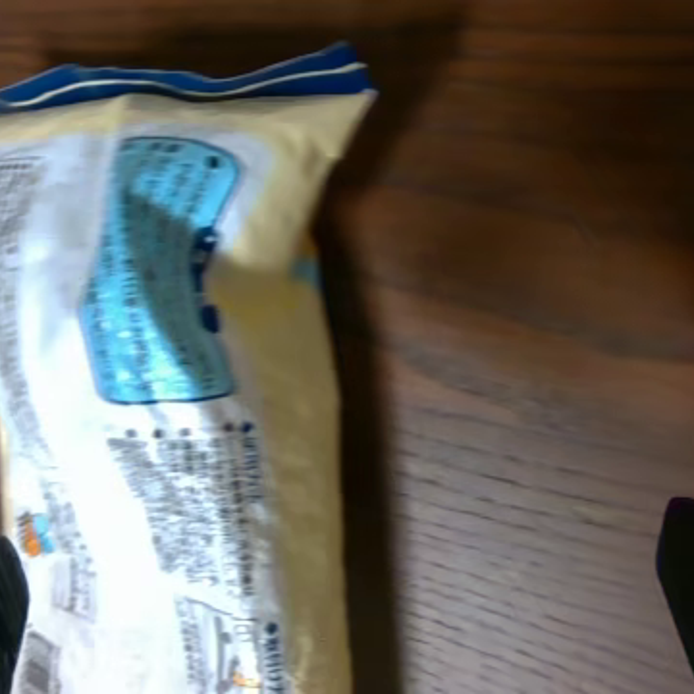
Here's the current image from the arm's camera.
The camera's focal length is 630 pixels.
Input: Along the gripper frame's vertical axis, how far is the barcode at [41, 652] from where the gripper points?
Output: 3.4 inches down
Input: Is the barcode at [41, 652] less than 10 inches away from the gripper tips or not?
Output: Yes
